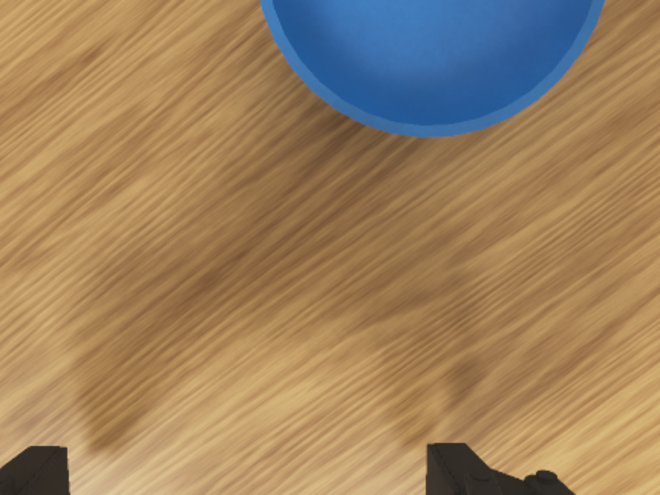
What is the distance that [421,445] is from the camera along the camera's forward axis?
0.607 feet

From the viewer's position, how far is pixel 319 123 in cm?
17.8

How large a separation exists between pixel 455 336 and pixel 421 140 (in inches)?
2.32

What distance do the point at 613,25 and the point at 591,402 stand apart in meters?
0.11

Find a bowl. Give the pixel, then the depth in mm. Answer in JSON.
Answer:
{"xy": [432, 9], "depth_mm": 174}

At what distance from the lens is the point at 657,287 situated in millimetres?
187

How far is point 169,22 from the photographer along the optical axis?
0.571 feet

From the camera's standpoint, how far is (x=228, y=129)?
17.6 cm

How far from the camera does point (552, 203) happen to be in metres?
0.18

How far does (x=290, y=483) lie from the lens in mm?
183

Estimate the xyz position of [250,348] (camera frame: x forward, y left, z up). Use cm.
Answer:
(18.0, 2.4, -3.1)

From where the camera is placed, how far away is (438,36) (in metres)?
0.17

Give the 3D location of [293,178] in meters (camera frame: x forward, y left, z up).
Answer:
(0.178, 0.011, 0.020)
